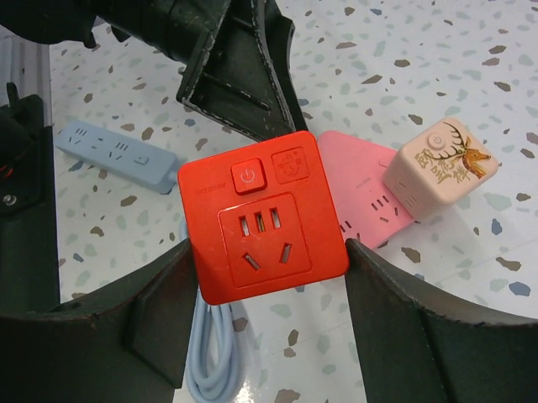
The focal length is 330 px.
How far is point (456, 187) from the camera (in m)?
0.23
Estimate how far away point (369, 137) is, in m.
0.37
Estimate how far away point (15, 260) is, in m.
0.37
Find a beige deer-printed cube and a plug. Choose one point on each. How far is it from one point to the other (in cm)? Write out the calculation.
Beige deer-printed cube: pixel (445, 163), depth: about 24.0 cm
Plug: pixel (261, 213), depth: about 13.0 cm
Difference in the image plane: about 13.5 cm
Depth difference = 24.0 - 13.0 = 11.0 cm
Distance = sqrt(difference in the image plane^2 + depth difference^2) = sqrt(13.5^2 + 11.0^2) = 17.4 cm
